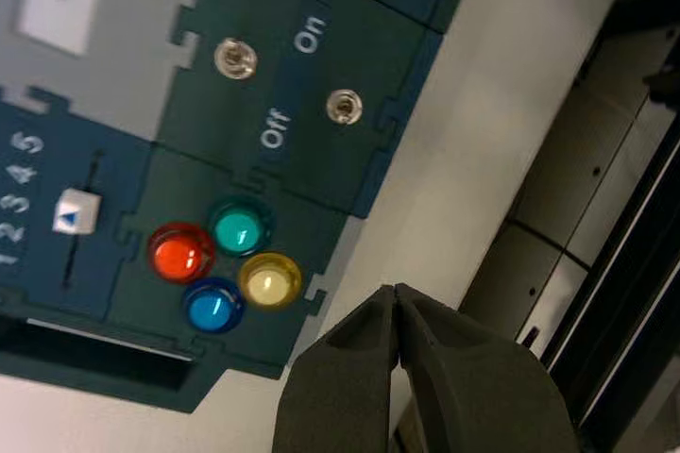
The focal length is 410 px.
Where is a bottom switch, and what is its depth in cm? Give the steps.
Position in the image: (344, 106)
Endpoints: (326, 107), (362, 107)
Size in the image = 362 - 326 = 36 px
Actual size ~ 1.8 cm
Depth = focal length * actual size / size in the image = 410 * 1.8 / 36 = 20.5 cm
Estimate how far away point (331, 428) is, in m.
0.069
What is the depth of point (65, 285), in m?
0.209
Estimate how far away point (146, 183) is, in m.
0.200
